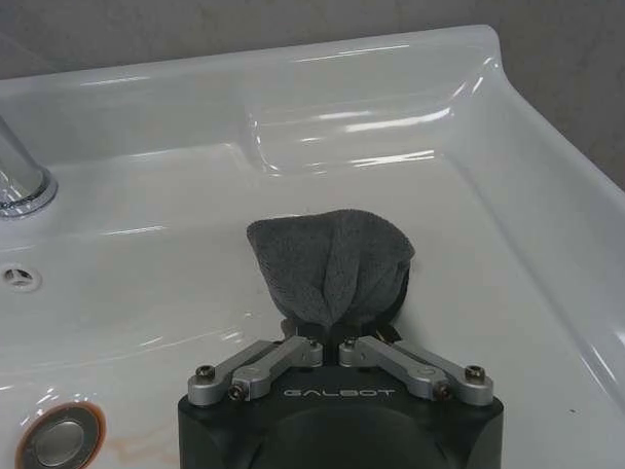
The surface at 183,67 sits 309 millimeters from the camera.
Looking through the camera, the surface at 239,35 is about 316 millimeters away.
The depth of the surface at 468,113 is 316 millimeters.
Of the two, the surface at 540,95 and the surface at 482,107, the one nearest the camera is the surface at 482,107.
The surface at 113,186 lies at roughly 317 millimeters from the camera.
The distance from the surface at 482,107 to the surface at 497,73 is 34 millimeters.
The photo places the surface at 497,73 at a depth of 322 millimeters.
